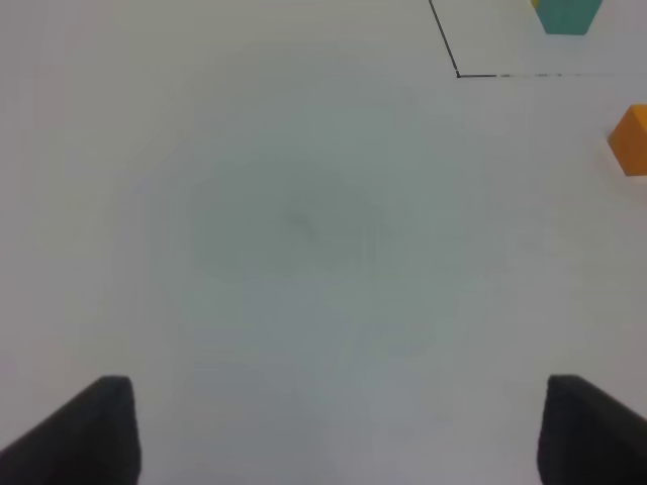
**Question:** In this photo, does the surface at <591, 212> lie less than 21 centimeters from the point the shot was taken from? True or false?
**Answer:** false

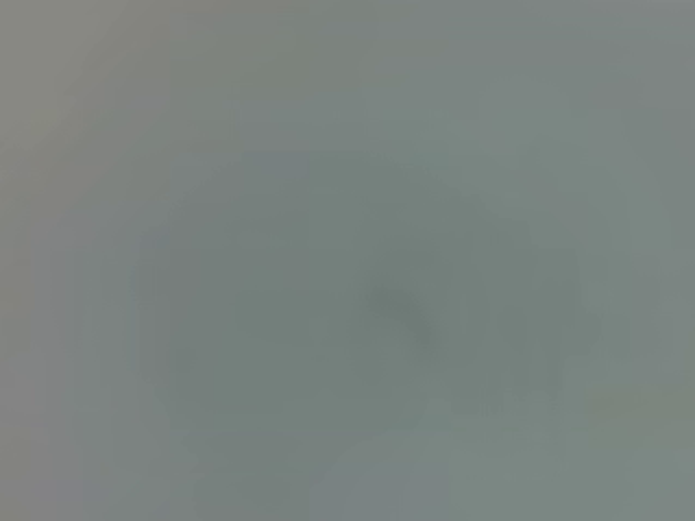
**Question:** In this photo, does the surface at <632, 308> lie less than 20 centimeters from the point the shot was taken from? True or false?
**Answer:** false

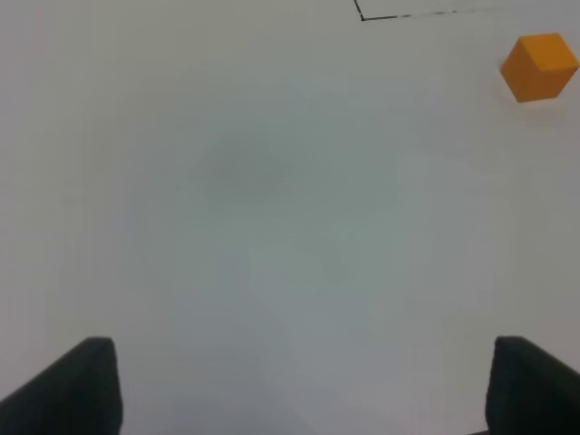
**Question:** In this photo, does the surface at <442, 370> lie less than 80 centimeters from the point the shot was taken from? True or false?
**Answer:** true

